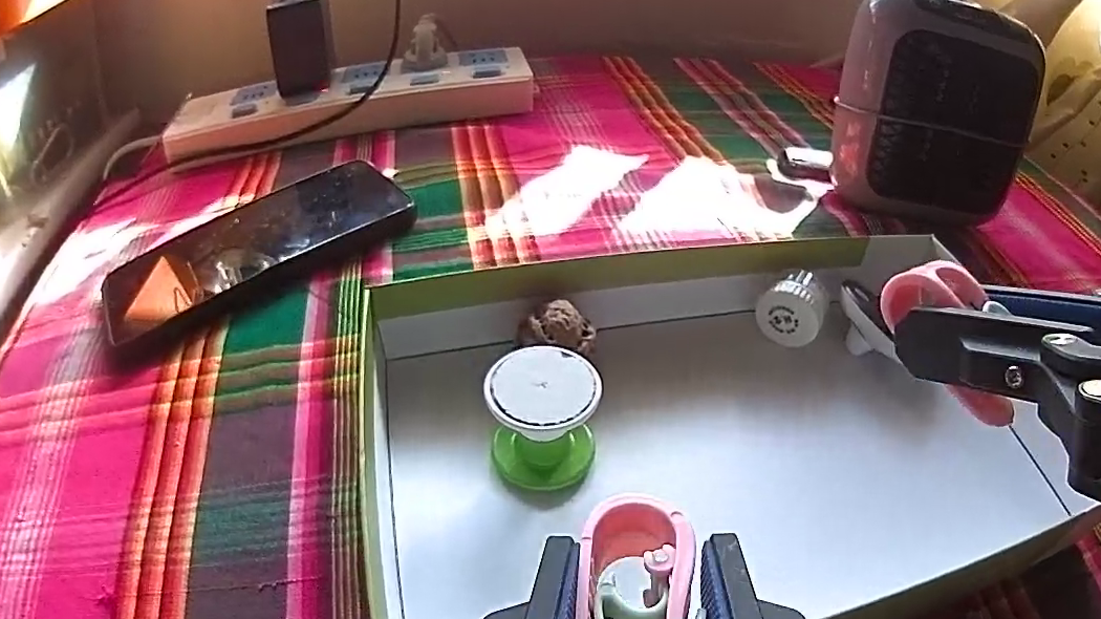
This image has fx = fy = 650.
If you measured straight from the power strip at <490, 81> to the white round cap at <542, 389> with a ruler, what would you get?
=> 10.9 inches
Please tell me the depth of the power strip as seen from the camera.
=> 14.5 inches
will need to grip the white round cap at <542, 389>, how wide is it
=> 1.3 inches
